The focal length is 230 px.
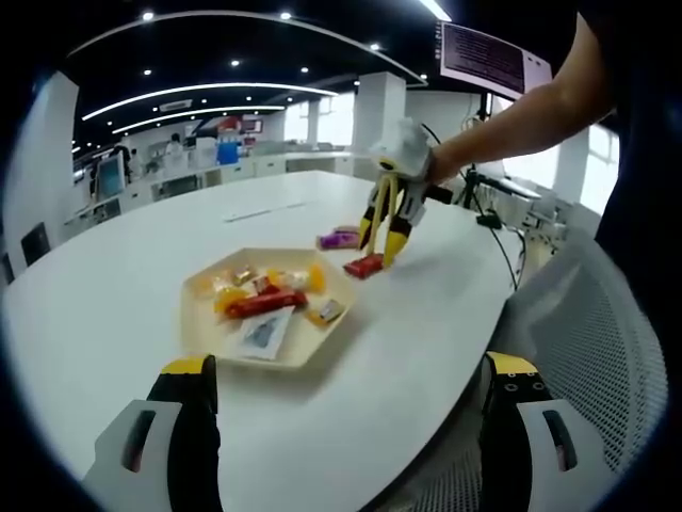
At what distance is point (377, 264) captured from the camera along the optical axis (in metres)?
0.350

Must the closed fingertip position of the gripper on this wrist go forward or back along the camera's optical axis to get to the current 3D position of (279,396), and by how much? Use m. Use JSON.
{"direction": "forward", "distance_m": 0.039}

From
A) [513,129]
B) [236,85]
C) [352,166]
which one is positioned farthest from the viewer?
[236,85]

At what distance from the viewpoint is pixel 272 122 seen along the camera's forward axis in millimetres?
5278

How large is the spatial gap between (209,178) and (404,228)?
111.09 inches

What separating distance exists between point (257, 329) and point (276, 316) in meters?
0.028

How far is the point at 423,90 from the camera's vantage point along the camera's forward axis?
3.725 metres

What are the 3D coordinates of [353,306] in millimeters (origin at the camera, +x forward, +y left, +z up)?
(278, -6, -58)

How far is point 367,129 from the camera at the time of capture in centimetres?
387.2

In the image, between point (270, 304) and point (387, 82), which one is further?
point (387, 82)

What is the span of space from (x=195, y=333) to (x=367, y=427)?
194 millimetres

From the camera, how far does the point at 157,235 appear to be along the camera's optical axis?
17.03 inches

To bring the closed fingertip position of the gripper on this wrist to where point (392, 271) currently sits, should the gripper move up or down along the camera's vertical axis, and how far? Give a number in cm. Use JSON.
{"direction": "up", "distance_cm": 3.3}

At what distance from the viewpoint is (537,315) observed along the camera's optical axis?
0.745 ft

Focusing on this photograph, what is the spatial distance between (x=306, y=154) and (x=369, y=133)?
1.545m

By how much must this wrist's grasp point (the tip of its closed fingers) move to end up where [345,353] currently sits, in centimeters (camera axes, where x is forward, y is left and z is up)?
(8.9, 0.0, -4.3)

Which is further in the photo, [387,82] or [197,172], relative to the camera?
[387,82]

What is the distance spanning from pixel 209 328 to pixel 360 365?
0.555 ft

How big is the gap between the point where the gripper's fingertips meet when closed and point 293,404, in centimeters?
8.9

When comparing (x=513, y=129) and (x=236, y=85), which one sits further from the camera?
(x=236, y=85)

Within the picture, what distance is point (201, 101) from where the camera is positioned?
151.84 inches

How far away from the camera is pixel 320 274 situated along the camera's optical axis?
298 millimetres

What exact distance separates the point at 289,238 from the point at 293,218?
0.125 metres

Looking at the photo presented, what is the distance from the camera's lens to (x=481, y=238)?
52.4cm

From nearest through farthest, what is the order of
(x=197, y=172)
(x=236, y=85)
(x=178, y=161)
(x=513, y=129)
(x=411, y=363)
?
(x=411, y=363), (x=513, y=129), (x=178, y=161), (x=197, y=172), (x=236, y=85)

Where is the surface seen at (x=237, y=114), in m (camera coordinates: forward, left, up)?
(4.702, 3.062, 4.011)

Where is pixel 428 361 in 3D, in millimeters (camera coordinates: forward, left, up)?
(206, -83, -104)
